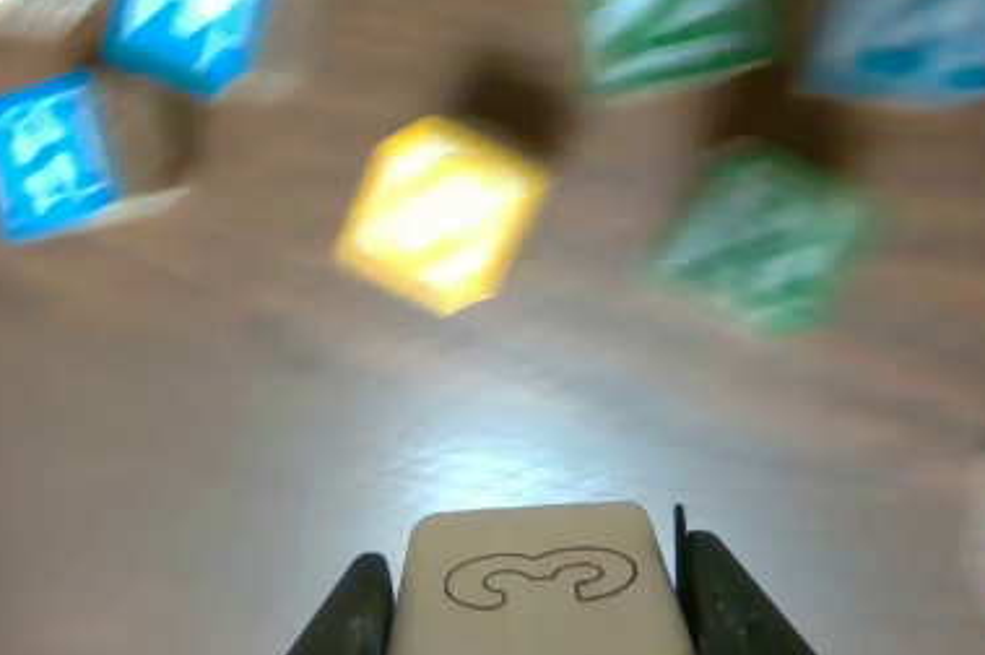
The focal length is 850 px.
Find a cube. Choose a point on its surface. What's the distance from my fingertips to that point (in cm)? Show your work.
Where the fingertips would meet: at (512, 618), depth ≈ 9.5 cm
Cube: at (767, 235), depth ≈ 15.8 cm
Ahead = object depth − fingertip depth = 15.8 − 9.5 = 6.3 cm
Right of the fingertips ≈ 4.8 cm
Down from the fingertips ≈ -4.9 cm
Distance = √(ahead² + right² + down²) = √(6.3² + 4.8² + (-4.9)²) = 9.3 cm
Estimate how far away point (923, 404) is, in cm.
18.8
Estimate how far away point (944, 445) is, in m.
0.189
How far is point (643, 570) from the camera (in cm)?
8.8
